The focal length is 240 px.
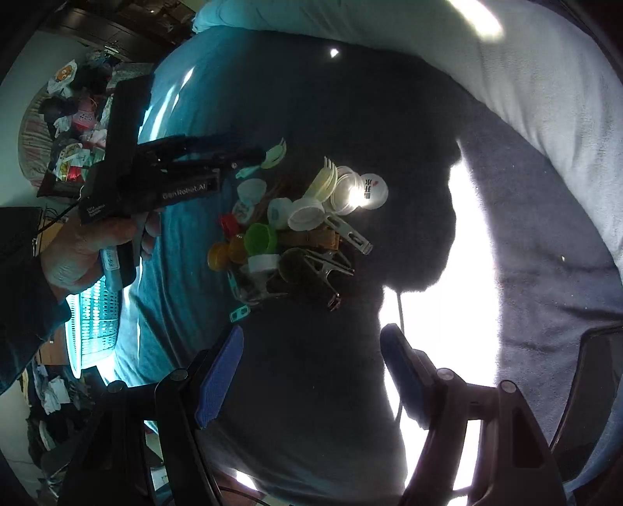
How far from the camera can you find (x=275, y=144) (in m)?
0.23

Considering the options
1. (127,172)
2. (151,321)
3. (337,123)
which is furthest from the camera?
(151,321)

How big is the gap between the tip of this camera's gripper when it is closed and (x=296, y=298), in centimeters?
6.8

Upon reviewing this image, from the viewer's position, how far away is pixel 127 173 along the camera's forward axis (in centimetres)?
12.1

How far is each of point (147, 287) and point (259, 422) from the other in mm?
260

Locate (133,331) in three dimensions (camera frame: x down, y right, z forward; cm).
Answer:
(11.9, -30.7, 32.0)

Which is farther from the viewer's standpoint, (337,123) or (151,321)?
(151,321)

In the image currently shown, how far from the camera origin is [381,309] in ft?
0.54

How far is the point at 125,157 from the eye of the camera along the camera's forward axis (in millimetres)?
113

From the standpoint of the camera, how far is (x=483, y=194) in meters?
0.13

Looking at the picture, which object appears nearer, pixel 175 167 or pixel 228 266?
pixel 175 167

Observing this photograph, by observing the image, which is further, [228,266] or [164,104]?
[164,104]

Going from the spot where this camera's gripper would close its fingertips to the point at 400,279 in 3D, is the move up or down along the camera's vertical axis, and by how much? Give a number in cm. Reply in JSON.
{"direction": "up", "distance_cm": 2.5}

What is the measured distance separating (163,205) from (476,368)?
0.811ft

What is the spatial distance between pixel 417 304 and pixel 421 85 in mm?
199

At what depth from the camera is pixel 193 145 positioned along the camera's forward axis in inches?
8.32

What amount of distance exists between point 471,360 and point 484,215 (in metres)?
0.10

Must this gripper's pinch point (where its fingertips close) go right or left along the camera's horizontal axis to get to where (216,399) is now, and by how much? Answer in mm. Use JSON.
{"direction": "left", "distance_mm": 37}

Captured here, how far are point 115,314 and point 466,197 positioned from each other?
1.829 feet

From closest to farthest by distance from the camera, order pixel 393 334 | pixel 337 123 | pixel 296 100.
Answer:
pixel 393 334 → pixel 337 123 → pixel 296 100

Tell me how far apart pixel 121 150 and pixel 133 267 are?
12.9 cm

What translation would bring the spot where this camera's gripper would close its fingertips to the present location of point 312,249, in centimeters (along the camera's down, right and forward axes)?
(-4.7, 0.0, 5.4)

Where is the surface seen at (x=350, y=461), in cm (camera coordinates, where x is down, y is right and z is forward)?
(17.2, 3.5, 15.3)

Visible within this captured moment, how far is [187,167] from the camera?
158mm

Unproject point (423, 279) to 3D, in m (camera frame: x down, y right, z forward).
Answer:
(0.011, 0.077, 0.151)

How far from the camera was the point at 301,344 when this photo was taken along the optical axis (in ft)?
0.62

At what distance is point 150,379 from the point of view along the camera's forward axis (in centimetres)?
28.2
